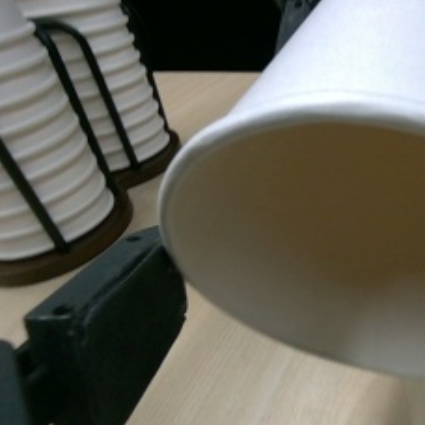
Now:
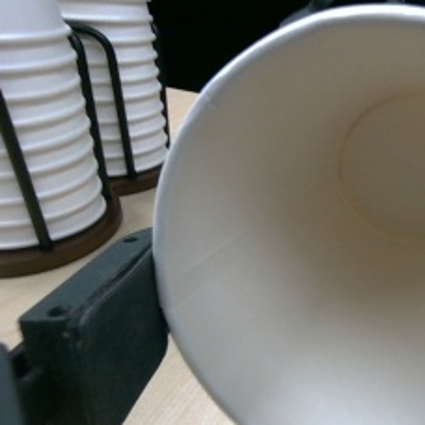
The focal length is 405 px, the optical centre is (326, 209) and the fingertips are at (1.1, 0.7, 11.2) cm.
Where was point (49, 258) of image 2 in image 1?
[68, 259]
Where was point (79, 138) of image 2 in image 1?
[70, 137]
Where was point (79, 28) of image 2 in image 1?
[46, 25]
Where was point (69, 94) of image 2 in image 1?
[50, 93]
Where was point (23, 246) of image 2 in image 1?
[41, 252]
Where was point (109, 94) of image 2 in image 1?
[92, 87]
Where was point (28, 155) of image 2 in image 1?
[23, 162]
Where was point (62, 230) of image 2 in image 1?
[75, 230]
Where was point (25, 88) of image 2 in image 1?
[1, 95]
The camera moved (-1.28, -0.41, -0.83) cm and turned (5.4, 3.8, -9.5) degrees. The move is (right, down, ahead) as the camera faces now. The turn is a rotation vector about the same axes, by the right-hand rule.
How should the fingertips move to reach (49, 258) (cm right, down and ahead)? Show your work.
Match in image 1: (68, 259)
Lens distortion: small
Corrected for the turn = (68, 259) rotated by (-5.4, -3.8, 9.5) degrees = (17, 253)
Parallax in x = 17 − 49 = -32 px
Pixels from centre = 17 − 326 = -309 px
Depth = (focal length × move right − pixels from centre × move ahead) ÷ parallax = (405 × (-1.28) − (-309) × (-0.83)) ÷ (-32) = (-518.4 − 256.47) ÷ (-32) = -774.87 ÷ (-32) = 24.2 cm
Right of the camera ≈ -16.7 cm
Down from the camera ≈ 2.9 cm
Offset = (right, down, depth) − fingertips = (-16.7, 2.9, 24.2) − (1.1, 0.7, 11.2) = (-17.8, 2.2, 13.0) cm
Would closing now pinch that exact spot? no
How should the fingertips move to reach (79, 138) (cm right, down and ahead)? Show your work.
Match in image 1: (70, 137)
Lens distortion: small
Corrected for the turn = (70, 137) rotated by (-5.4, -3.8, 9.5) degrees = (49, 129)
Parallax in x = 49 − 79 = -30 px
Pixels from centre = 49 − 326 = -277 px
Depth = (focal length × move right − pixels from centre × move ahead) ÷ parallax = (405 × (-1.28) − (-277) × (-0.83)) ÷ (-30) = (-518.4 − 229.91) ÷ (-30) = -748.31 ÷ (-30) = 24.9 cm
Right of the camera = (x − centre x) × depth ÷ focal length = (79 − 326) × 24.9 ÷ 405 = -15.2 cm
Down from the camera = (y − centre y) × depth ÷ focal length = (138 − 209) × 24.9 ÷ 405 = -4.4 cm
Offset = (right, down, depth) − fingertips = (-15.2, -4.4, 24.9) − (1.1, 0.7, 11.2) = (-16.3, -5.1, 13.7) cm
Would closing now pinch that exact spot? no
